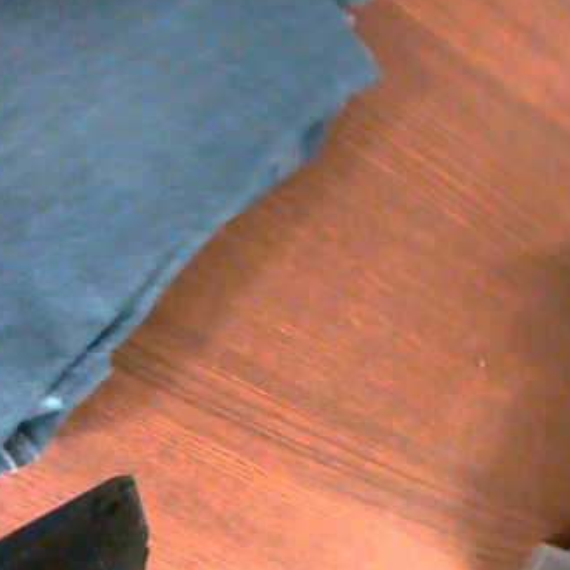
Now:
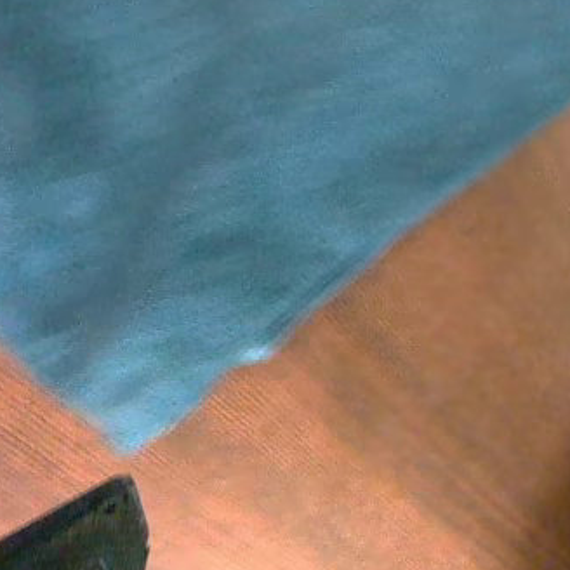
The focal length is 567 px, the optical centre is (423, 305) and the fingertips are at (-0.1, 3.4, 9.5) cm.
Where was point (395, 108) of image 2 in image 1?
[112, 202]
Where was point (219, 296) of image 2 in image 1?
[2, 372]
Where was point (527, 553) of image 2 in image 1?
[468, 518]
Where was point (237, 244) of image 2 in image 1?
[11, 334]
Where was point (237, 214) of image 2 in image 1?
[6, 315]
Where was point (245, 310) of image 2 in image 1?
[22, 377]
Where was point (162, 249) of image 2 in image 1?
out of view
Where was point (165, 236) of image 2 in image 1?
out of view
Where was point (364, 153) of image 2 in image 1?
[99, 242]
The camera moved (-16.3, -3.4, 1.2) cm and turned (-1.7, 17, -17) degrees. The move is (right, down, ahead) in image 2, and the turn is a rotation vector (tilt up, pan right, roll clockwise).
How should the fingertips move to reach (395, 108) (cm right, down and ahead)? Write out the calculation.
In image 1: (112, 202)
Lens distortion: small
Without the rotation = (112, 202) rotated by (1.7, -17, 17) degrees = (-96, 20)
Disparity in x = -96 - 395 = -491 px
Pixels from centre = -96 - 423 = -519 px
Depth = (focal length · move right - pixels from centre · move ahead) / disparity = (567 · (-16.3) - (-519) · 1.2) / (-491) = (-9242.1 - (-622.8)) / (-491) = -8619.3 / (-491) = 17.6 cm
Right of the camera = (x - centre x) · depth / focal length = (395 - 423) · 17.6 / 567 = -0.9 cm
Down from the camera = (y - centre y) · depth / focal length = (108 - 305) · 17.6 / 567 = -6.1 cm
From the fingertips = (right, down, depth) - fingertips = (-0.9, -6.1, 17.6) - (-0.1, 3.4, 9.5) = (-0.8, -9.5, 8.1) cm
Between the fingers? no
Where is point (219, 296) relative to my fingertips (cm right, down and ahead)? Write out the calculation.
In image 1: (2, 372)
Lens distortion: small
Without the rotation = (2, 372) rotated by (1.7, -17, 17) degrees = (-343, 174)
Disparity in x = -343 - 219 = -562 px
Pixels from centre = -343 - 423 = -766 px
Depth = (focal length · move right - pixels from centre · move ahead) / disparity = (567 · (-16.3) - (-766) · 1.2) / (-562) = (-9242.1 - (-919.2)) / (-562) = -8322.9 / (-562) = 14.8 cm
Right of the camera = (x - centre x) · depth / focal length = (219 - 423) · 14.8 / 567 = -5.3 cm
Down from the camera = (y - centre y) · depth / focal length = (296 - 305) · 14.8 / 567 = -0.2 cm
From the fingertips = (right, down, depth) - fingertips = (-5.3, -0.2, 14.8) - (-0.1, 3.4, 9.5) = (-5.2, -3.6, 5.3) cm
Between the fingers? no
